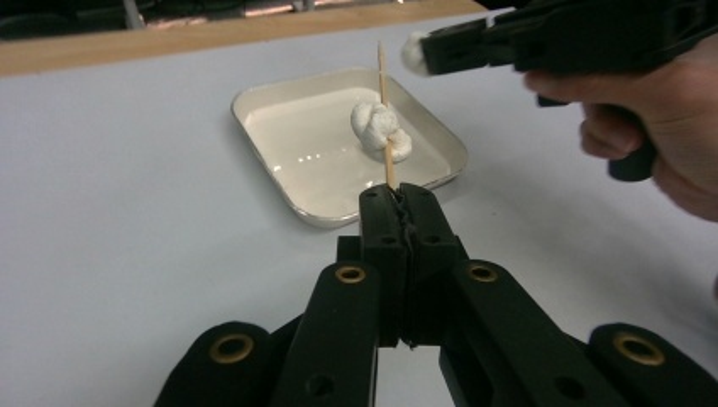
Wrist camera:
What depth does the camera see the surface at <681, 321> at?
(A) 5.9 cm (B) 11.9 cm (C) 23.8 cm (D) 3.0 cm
(C)
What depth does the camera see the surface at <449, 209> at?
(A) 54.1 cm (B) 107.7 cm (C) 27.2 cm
(C)
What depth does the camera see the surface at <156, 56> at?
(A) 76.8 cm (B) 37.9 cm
(B)
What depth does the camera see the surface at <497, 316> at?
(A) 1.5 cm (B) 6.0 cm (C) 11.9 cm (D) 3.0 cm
(B)
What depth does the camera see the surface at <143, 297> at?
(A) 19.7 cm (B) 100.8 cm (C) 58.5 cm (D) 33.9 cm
(A)
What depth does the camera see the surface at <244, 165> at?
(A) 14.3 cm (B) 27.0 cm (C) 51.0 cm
(B)
